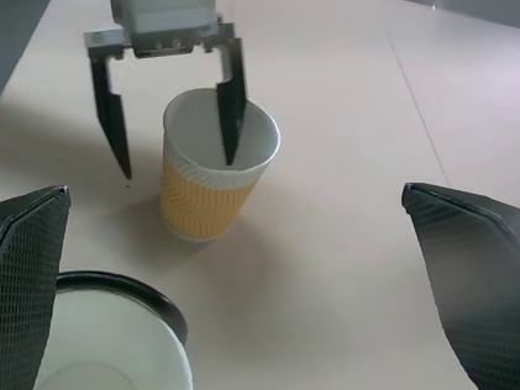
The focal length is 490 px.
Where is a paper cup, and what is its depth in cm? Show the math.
Position in the image: (204, 191)
Endpoints: (163, 163), (264, 168)
Apparent size = √((264 - 163)² + (168 - 163)²) = 101 px
Real size ≈ 6.0 cm
Distance from the camera = focal length · real size / apparent size = 490 · 6.0 / 101 = 29.1 cm
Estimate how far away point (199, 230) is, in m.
0.324
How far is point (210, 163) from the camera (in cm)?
32.2
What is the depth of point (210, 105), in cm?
31.0
